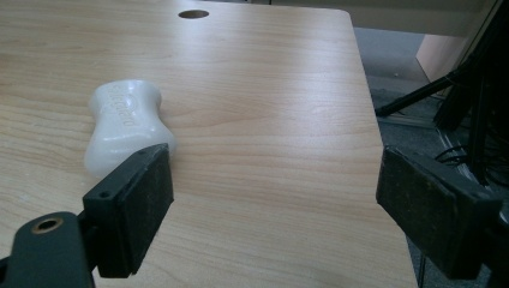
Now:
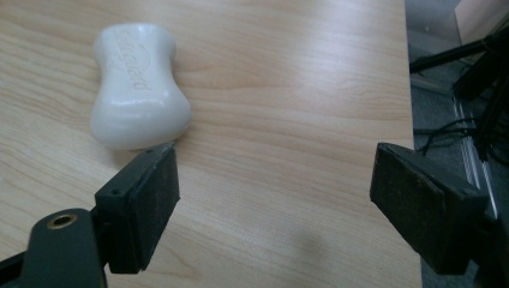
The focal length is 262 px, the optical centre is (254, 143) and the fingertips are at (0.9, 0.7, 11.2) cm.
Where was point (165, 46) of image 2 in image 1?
[151, 93]
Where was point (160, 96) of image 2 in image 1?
[147, 130]
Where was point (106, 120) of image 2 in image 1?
[98, 155]
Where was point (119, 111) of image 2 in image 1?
[110, 145]
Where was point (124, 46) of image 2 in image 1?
[115, 96]
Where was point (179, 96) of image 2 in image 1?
[165, 130]
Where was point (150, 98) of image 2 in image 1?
[138, 132]
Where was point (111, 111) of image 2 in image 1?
[103, 146]
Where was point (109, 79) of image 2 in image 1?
[102, 122]
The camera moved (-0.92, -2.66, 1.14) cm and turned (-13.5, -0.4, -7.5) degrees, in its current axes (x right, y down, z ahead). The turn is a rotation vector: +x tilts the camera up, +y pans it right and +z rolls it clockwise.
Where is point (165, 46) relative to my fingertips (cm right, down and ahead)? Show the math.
Same point in image 1: (151, 93)
Lens distortion: small
Without the rotation = (151, 93) rotated by (13.5, 0.4, 7.5) degrees = (157, 11)
Shift in y = 11 - 46 = -35 px
Pixels from centre = 11 - 143 = -132 px
Depth = (focal length · move down - pixels from centre · move ahead) / shift = (262 · (-2.66) - (-132) · 1.14) / (-35) = (-696.92 - (-150.48)) / (-35) = -546.44 / (-35) = 15.6 cm
Right of the camera = (x - centre x) · depth / focal length = (165 - 254) · 15.6 / 262 = -5.3 cm
Down from the camera = (y - centre y) · depth / focal length = (46 - 143) · 15.6 / 262 = -5.8 cm
From the fingertips = (right, down, depth) - fingertips = (-5.3, -5.8, 15.6) - (0.9, 0.7, 11.2) = (-6.2, -6.5, 4.4) cm
Is that point where the fingertips would close? no
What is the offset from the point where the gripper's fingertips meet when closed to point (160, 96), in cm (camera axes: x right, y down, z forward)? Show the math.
Same point in image 1: (147, 130)
Lens distortion: small
Without the rotation = (147, 130) rotated by (13.5, 0.4, 7.5) degrees = (151, 52)
Shift in y = 52 - 96 = -44 px
Pixels from centre = 52 - 143 = -91 px
Depth = (focal length · move down - pixels from centre · move ahead) / shift = (262 · (-2.66) - (-91) · 1.14) / (-44) = (-696.92 - (-103.74)) / (-44) = -593.18 / (-44) = 13.5 cm
Right of the camera = (x - centre x) · depth / focal length = (160 - 254) · 13.5 / 262 = -4.8 cm
Down from the camera = (y - centre y) · depth / focal length = (96 - 143) · 13.5 / 262 = -2.4 cm
From the fingertips = (right, down, depth) - fingertips = (-4.8, -2.4, 13.5) - (0.9, 0.7, 11.2) = (-5.7, -3.1, 2.3) cm
Is that point where the fingertips would close? no
